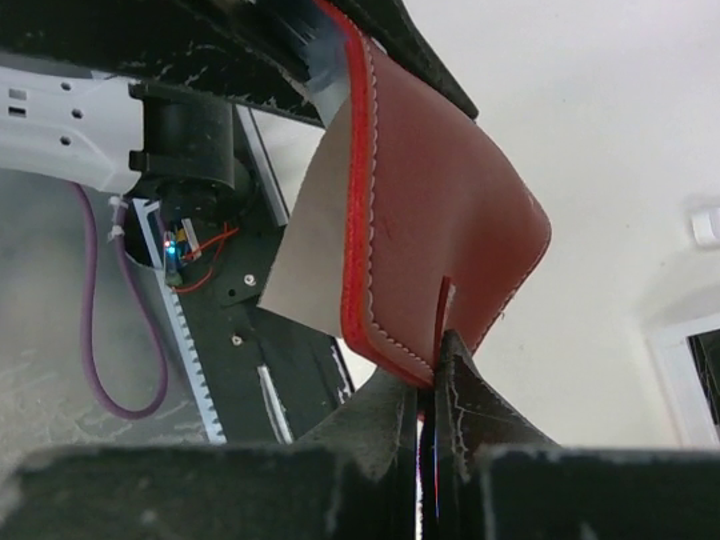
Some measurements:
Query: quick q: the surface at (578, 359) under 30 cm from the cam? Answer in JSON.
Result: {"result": false}
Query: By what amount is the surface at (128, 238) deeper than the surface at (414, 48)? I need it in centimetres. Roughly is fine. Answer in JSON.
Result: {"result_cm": 41}
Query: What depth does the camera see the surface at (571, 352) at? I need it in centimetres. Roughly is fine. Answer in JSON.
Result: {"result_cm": 46}
